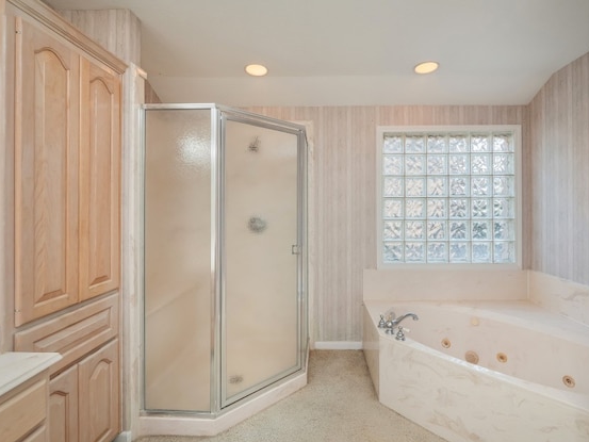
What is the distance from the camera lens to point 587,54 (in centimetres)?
186

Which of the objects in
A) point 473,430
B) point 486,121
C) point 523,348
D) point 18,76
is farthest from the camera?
point 486,121

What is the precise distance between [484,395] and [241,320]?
4.48 ft

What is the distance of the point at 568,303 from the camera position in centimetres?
205

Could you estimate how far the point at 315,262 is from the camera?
2649 millimetres

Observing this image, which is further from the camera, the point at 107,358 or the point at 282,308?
the point at 282,308

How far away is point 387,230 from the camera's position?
2657 mm

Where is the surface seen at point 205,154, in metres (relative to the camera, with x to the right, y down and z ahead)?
(-0.51, -0.38, 1.70)

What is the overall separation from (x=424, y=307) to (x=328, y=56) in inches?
82.5

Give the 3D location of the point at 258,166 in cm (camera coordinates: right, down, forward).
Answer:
(-23, -35, 192)

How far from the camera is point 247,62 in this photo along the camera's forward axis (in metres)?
2.16

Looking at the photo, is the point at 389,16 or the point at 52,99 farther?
the point at 389,16

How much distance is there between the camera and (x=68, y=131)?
1269mm

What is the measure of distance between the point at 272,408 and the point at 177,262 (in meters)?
1.08

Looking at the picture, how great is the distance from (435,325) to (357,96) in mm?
2021

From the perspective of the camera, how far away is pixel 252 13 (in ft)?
5.59

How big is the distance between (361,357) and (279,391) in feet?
2.84

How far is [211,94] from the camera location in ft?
8.30

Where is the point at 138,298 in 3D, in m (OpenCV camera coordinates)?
(-0.86, 0.43, 1.70)

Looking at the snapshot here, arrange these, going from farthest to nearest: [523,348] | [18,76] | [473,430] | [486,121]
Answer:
[486,121], [523,348], [473,430], [18,76]

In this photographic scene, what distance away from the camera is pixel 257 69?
2242mm

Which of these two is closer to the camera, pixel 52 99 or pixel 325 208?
pixel 52 99

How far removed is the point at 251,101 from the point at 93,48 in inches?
53.2
